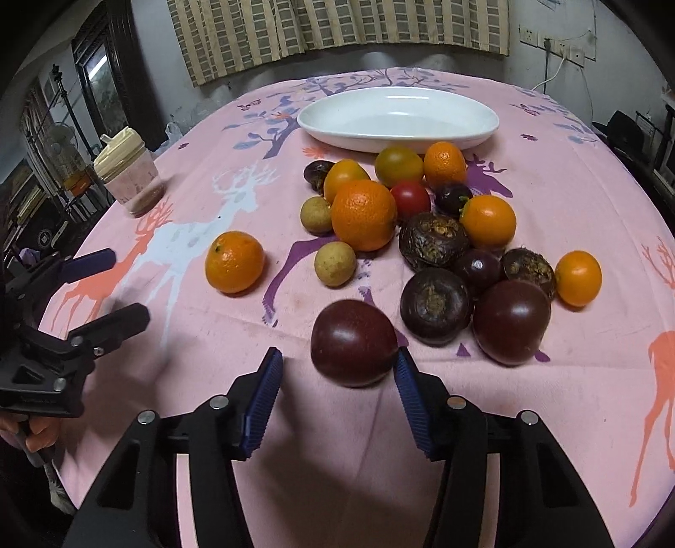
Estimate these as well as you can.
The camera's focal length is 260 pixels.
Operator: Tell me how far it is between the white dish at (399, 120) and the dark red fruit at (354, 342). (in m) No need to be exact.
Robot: 0.32 m or so.
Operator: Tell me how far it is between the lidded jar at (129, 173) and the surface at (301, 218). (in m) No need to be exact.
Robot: 0.27 m or so.
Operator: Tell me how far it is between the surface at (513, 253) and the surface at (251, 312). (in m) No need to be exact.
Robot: 0.17 m or so.
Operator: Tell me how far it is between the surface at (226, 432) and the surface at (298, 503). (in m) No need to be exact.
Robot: 0.06 m or so.
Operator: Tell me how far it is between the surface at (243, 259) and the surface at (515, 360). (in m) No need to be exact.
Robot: 0.16 m or so.
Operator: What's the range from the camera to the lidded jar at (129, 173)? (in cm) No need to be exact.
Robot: 23 cm or so.
